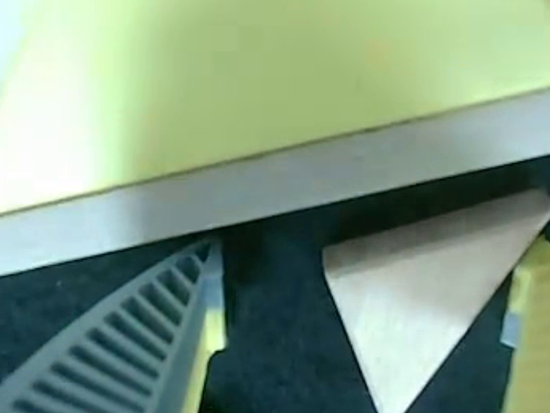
Question: Is the yellow triangle seen at (255, 8) more remote from the camera than the small plain wooden triangle seen at (424, 303)?
A: Yes B: No
Answer: B

Question: What depth would a depth sensor at the camera report for the point at (85, 204)?
A: 115mm B: 71mm
Answer: A

Question: Pick the nearer of the point at (362, 294) and the point at (292, 7).
A: the point at (362, 294) B: the point at (292, 7)
Answer: B

Question: Estimate the camera's range to the point at (113, 200).
A: 73mm B: 114mm C: 177mm D: 276mm
Answer: B

Question: From this vantage point, how far off is the point at (21, 125)?
A: 167mm B: 72mm C: 110mm
Answer: C

Question: If I'm looking through this camera, how far away is the point at (161, 345)?
A: 46mm B: 101mm
Answer: B

Question: Need depth of the point at (8, 66) from the camera.
A: 106mm B: 222mm C: 50mm
Answer: A

Question: Distance from the small plain wooden triangle seen at (424, 303) to the yellow triangle seen at (255, 8)?
A: 89mm B: 34mm C: 144mm D: 55mm
Answer: D

